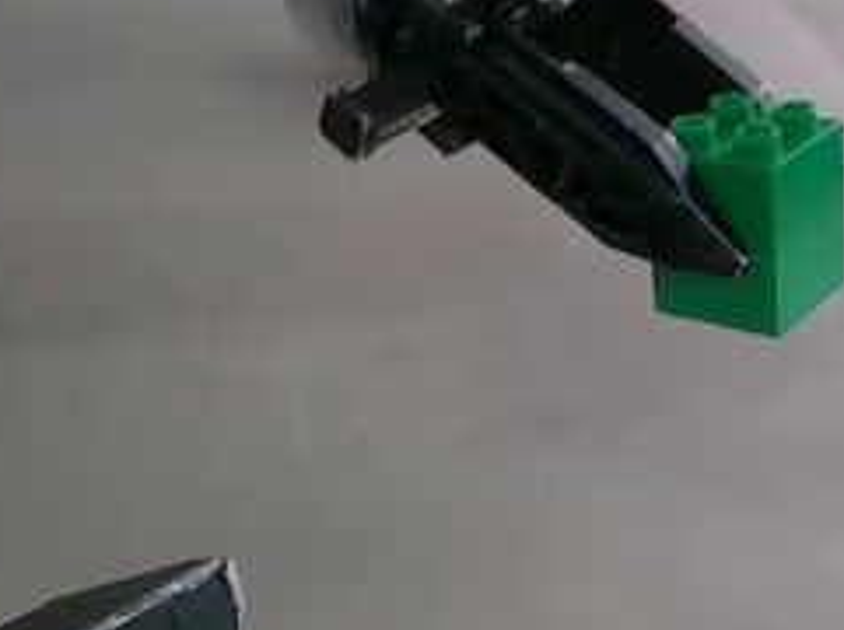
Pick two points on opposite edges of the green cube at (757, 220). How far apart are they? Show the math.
Physical span ≈ 4.6 cm
Edges: (744, 331), (770, 116)
Span in the image = √((770 - 744)² + (331 - 116)²) = 217 px
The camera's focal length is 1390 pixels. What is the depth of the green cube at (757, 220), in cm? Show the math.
Depth = focal length · physical span / span in the image = 1390 · 4.6 / 217 = 29.5 cm
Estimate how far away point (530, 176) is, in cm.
29.7
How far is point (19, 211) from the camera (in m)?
0.400
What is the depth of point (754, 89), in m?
0.308
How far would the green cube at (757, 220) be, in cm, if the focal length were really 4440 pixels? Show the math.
Depth = focal length · physical span / span in the image = 4440 · 4.6 / 217 = 94.1 cm
